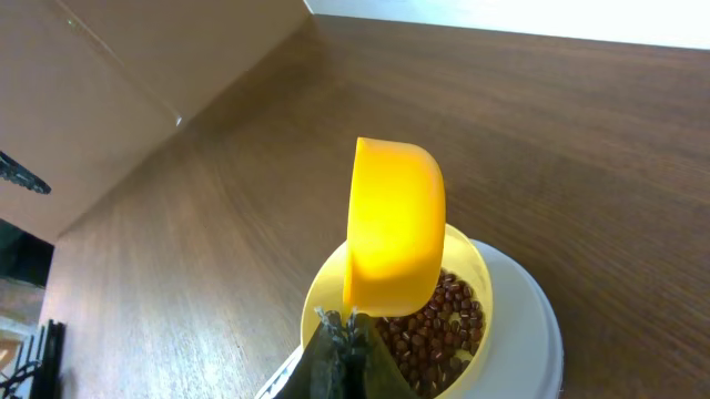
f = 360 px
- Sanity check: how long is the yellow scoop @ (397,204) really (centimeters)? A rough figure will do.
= 6
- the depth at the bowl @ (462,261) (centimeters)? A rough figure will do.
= 23
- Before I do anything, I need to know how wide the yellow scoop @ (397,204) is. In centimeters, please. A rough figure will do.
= 3
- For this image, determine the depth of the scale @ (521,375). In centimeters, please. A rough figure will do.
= 20
